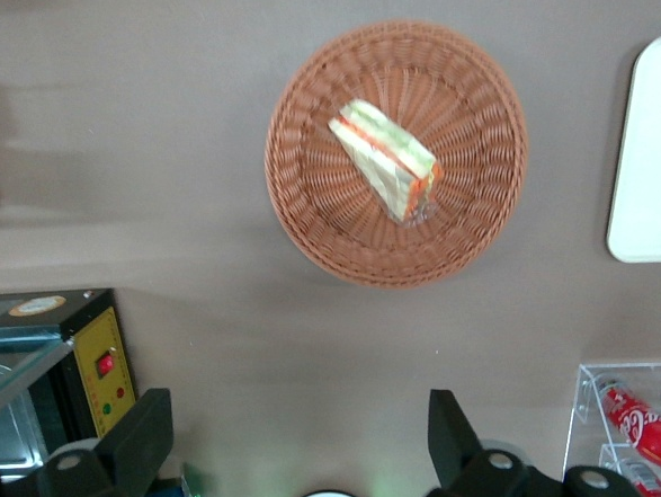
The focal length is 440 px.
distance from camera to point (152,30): 51.1 centimetres
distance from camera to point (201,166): 55.2 centimetres
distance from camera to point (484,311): 59.1 centimetres
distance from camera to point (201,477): 68.8 centimetres
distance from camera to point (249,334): 61.5 centimetres
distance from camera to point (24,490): 10.2 centimetres
